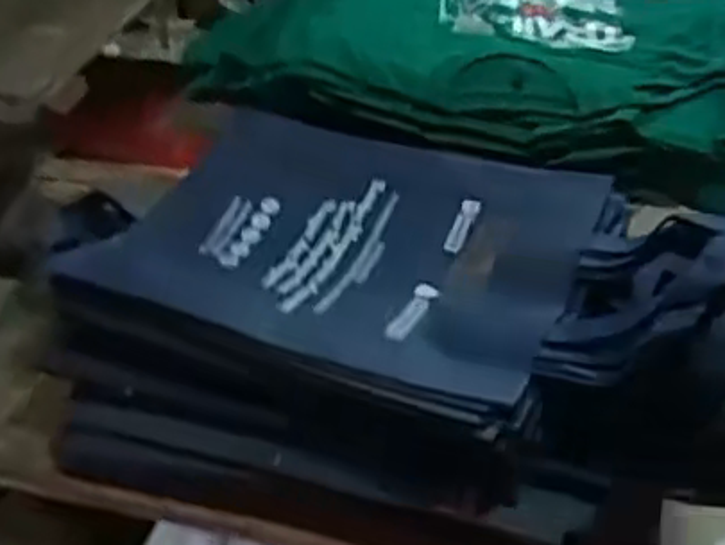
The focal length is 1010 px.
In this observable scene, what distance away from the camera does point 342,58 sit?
42.09 inches

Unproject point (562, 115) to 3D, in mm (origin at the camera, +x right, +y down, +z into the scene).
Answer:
(206, -161, 1032)

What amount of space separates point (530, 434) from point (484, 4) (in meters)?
0.674

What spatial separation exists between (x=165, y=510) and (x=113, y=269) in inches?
9.13

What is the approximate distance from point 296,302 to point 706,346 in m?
0.351

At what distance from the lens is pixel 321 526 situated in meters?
0.727

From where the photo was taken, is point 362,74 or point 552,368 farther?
point 362,74

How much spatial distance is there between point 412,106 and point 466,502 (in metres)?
0.476

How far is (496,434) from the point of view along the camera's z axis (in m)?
0.722

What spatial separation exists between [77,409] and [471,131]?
0.498 meters

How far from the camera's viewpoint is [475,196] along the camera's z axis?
3.001ft

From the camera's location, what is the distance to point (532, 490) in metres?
0.715

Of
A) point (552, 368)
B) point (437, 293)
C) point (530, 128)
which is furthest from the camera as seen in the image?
point (530, 128)

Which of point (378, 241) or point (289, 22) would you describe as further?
point (289, 22)

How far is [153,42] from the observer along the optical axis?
4.367ft

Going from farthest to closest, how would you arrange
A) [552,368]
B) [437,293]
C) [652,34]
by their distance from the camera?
[652,34] > [437,293] > [552,368]

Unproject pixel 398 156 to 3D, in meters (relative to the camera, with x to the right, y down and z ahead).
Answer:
(0.033, -0.107, 0.935)

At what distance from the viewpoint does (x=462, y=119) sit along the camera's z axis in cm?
105.3

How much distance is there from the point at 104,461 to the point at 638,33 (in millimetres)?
781

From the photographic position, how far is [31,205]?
189.1 centimetres

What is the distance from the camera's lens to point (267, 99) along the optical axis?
1165 millimetres

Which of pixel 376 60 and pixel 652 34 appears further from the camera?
pixel 652 34

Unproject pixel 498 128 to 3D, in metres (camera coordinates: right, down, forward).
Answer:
(0.142, -0.150, 1.052)
